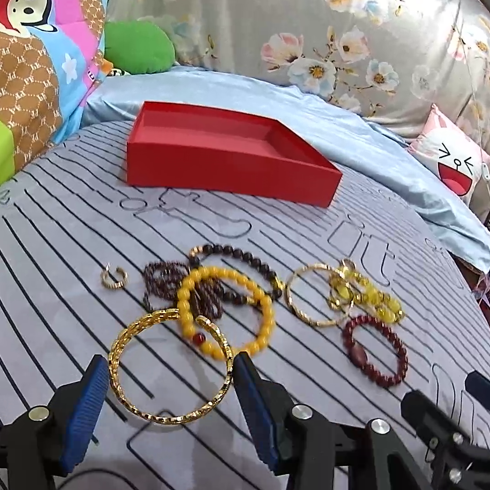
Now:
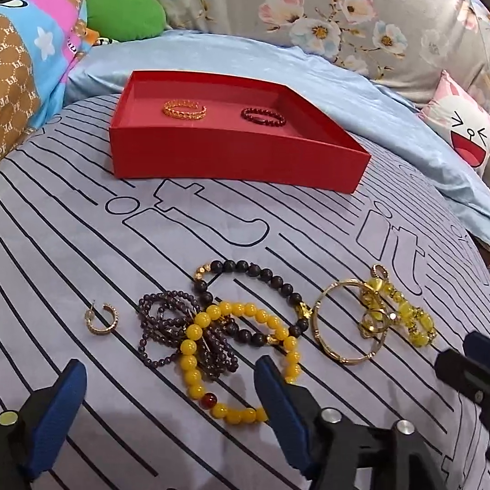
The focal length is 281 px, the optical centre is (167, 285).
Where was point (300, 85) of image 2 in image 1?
[292, 120]
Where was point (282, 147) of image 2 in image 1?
[265, 165]
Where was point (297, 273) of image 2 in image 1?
[273, 259]
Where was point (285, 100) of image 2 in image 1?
[276, 132]
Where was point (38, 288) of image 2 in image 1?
[61, 255]
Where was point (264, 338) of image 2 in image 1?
[244, 299]
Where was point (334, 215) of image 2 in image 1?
[309, 222]
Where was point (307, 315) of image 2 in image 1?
[281, 287]
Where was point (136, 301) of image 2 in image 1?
[143, 268]
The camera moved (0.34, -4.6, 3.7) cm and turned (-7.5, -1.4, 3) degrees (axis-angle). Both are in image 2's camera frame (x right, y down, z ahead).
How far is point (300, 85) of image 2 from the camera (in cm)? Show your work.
In image 1: (292, 120)
Lens distortion: too large to triangulate
Depth by eye ≈ 40.7 cm
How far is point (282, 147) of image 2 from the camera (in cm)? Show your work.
In image 1: (265, 165)
Lens distortion: too large to triangulate
Depth by eye ≈ 19.7 cm
